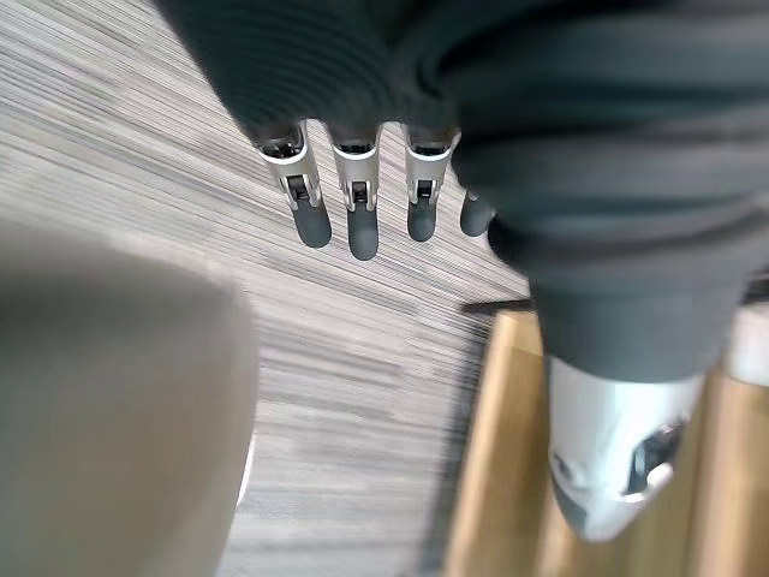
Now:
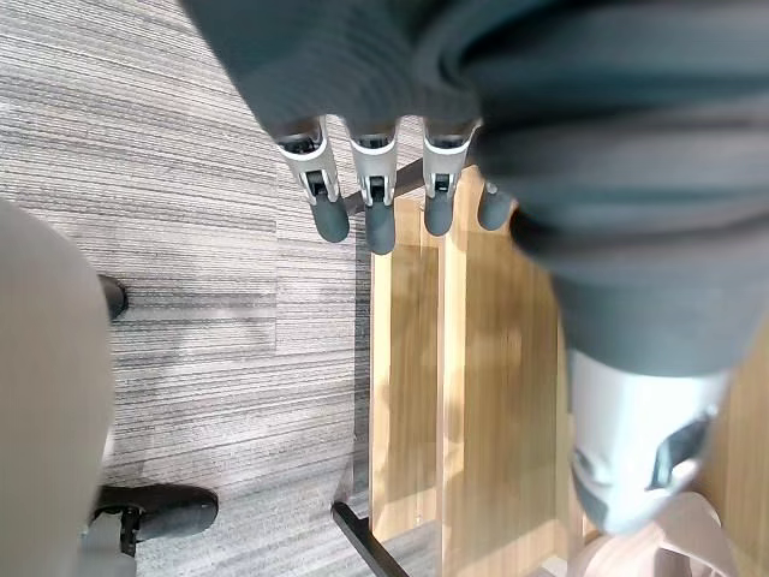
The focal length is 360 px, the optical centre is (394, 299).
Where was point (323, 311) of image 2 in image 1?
[433, 390]
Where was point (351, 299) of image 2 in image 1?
[455, 384]
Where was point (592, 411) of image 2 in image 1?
on the gripper
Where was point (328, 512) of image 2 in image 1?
out of view
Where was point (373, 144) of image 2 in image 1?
on the gripper
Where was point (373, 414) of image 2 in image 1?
[468, 495]
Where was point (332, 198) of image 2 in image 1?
on the gripper
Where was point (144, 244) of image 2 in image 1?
[327, 308]
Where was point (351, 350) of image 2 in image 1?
[446, 430]
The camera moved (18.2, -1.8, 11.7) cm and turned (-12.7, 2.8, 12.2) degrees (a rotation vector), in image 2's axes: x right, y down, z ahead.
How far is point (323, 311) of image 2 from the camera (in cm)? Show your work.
In image 1: (433, 390)
Lens distortion: small
With the camera's turn undone = (433, 390) rotated by (12.7, -2.8, -12.2) degrees = (424, 301)
Shift in x = 424 - 323 = 101 px
Pixels from centre = 424 - 394 = 30 px
Depth = (focal length · move right - pixels from centre · move ahead) / shift = (360 · 18.2 - 30 · 11.7) / 101 = (6552 - 351) / 101 = 6201 / 101 = 61.4 cm
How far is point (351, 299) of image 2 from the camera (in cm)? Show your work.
In image 1: (455, 384)
Lens distortion: small
With the camera's turn undone = (455, 384) rotated by (12.7, -2.8, -12.2) degrees = (444, 291)
Shift in x = 444 - 351 = 93 px
Pixels from centre = 444 - 394 = 50 px
Depth = (focal length · move right - pixels from centre · move ahead) / shift = (360 · 18.2 - 50 · 11.7) / 93 = (6552 - 585) / 93 = 5967 / 93 = 64.2 cm
